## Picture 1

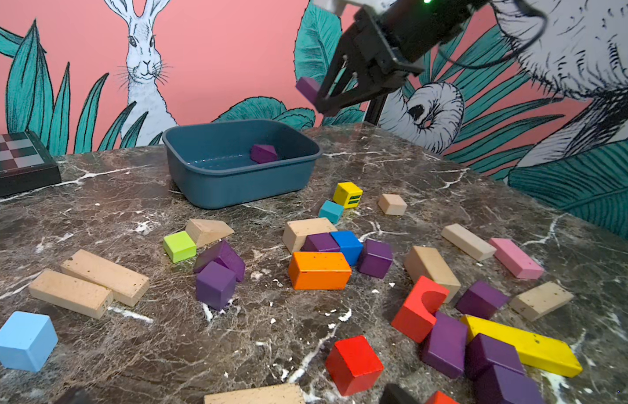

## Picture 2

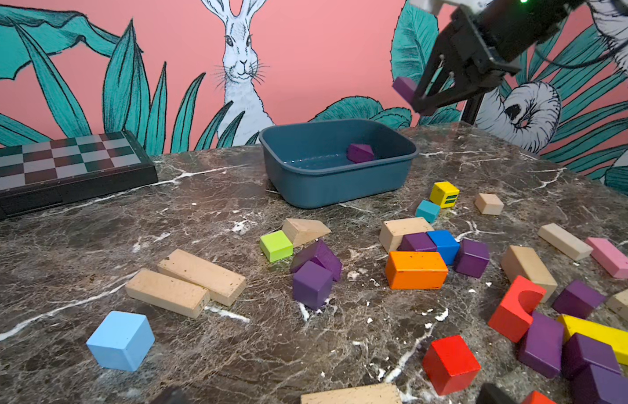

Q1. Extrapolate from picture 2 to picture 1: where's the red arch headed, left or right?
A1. Left

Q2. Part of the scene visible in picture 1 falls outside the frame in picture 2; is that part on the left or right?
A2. Right

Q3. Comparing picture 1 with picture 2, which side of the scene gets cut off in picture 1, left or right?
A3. Left

